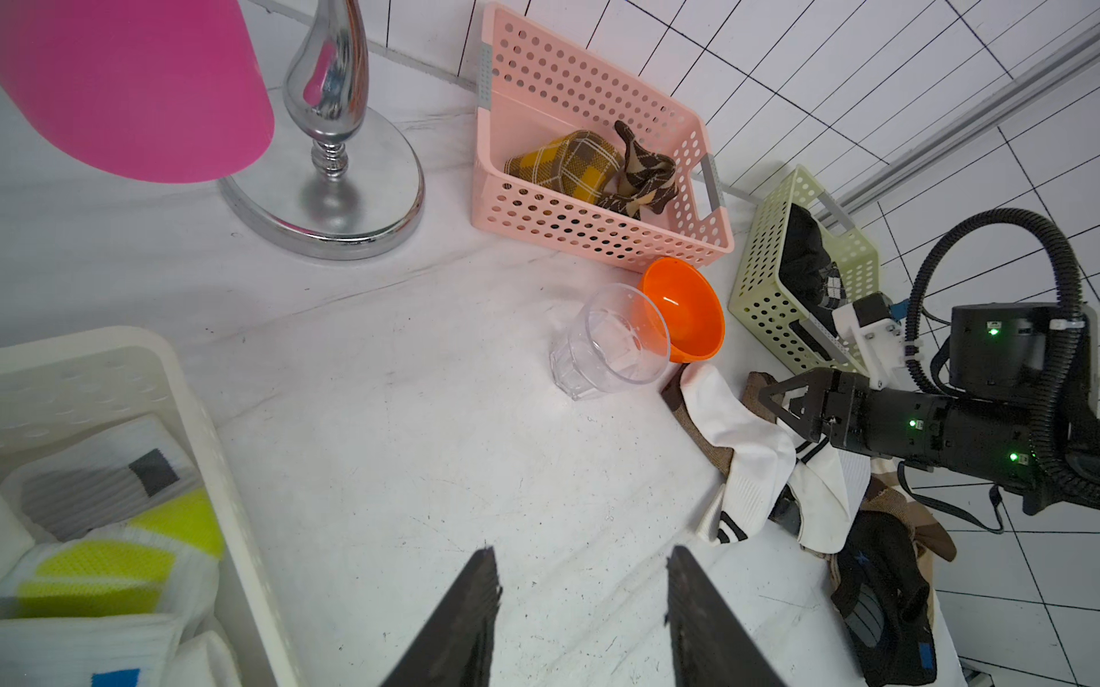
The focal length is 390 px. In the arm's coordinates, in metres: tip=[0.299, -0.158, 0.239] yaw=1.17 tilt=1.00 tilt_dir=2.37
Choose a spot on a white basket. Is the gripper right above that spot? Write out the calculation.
White basket: at (109, 359)
Going straight down, the gripper lands at: (413, 545)
Error right in the image ≈ -0.154 m
Error up in the image ≈ 0.073 m
Image right, in the arm's axes = (cos(yaw), sin(yaw)) = (cos(1.17), sin(1.17)) = (0.390, 0.921)
Image up, in the arm's axes = (-sin(yaw), cos(yaw)) = (-0.921, 0.390)
Move = error right · image right + error up · image up = -0.154 · (0.390, 0.921) + 0.073 · (-0.921, 0.390) = (-0.127, -0.113) m
New position = tip + move = (0.299, -0.158) + (-0.127, -0.113) = (0.172, -0.271) m
Length of the move = √((-0.127)² + (-0.113)²) = 0.170 m
Lined up (within 0.02 m)? 0.170 ≥ 0.02, so no
